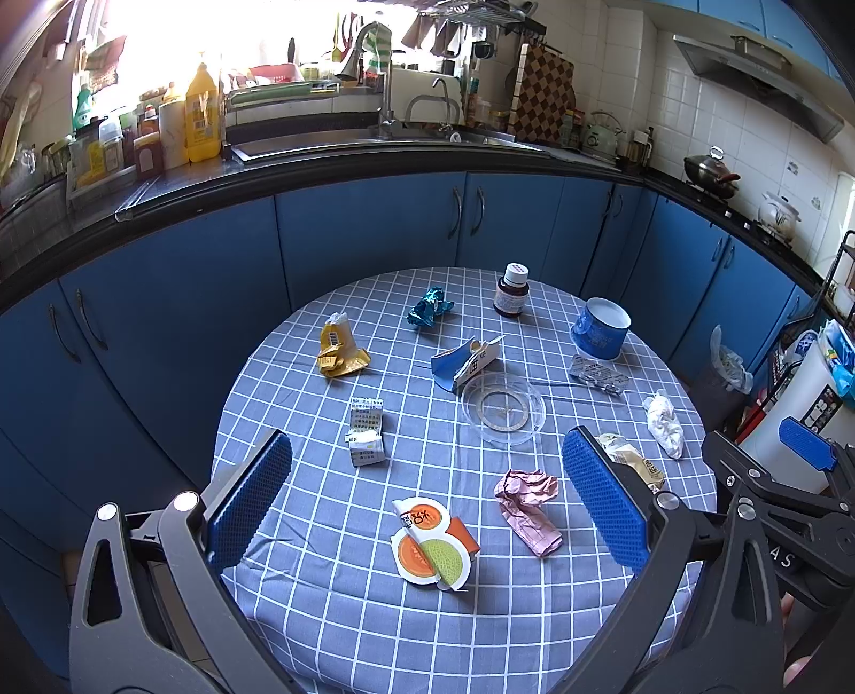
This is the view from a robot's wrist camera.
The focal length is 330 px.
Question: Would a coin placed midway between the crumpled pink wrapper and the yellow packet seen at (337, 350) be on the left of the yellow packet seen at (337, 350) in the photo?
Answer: No

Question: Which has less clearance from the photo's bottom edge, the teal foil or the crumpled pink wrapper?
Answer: The crumpled pink wrapper

